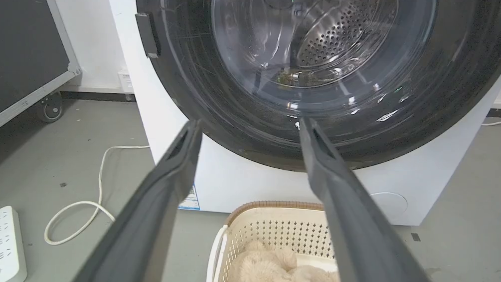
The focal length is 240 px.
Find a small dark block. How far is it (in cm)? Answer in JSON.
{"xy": [148, 36], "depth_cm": 33.0}
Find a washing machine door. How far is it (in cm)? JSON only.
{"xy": [334, 43], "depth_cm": 39.5}
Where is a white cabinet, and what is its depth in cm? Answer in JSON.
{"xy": [439, 178], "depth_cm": 47.4}
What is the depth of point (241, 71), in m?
0.41
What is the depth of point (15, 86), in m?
0.80
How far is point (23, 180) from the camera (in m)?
0.74
